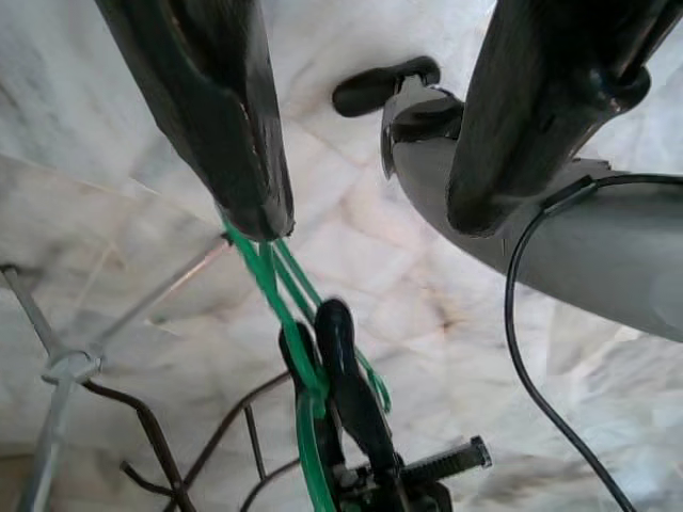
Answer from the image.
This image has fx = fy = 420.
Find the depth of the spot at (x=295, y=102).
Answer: The spot at (x=295, y=102) sits about 720 mm away.
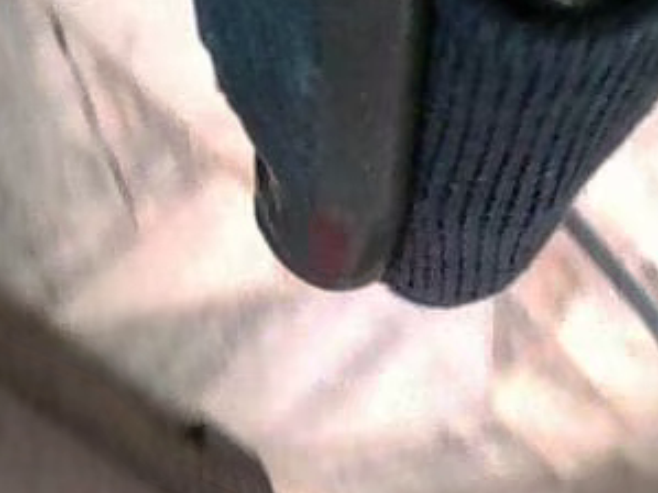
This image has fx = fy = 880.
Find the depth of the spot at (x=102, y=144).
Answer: The spot at (x=102, y=144) sits about 890 mm away.
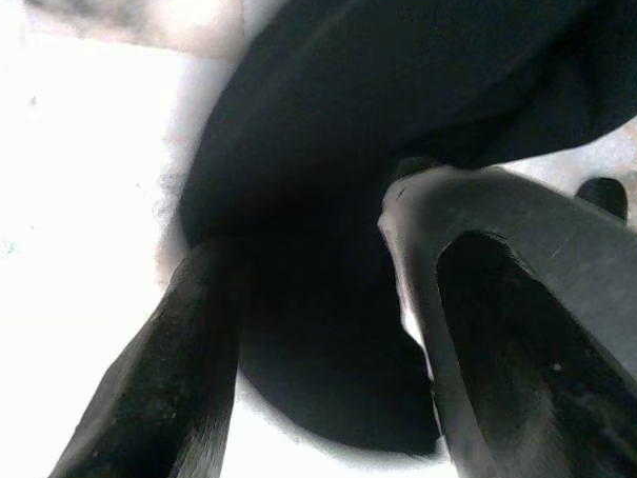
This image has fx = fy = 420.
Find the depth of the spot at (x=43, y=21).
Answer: The spot at (x=43, y=21) sits about 571 mm away.
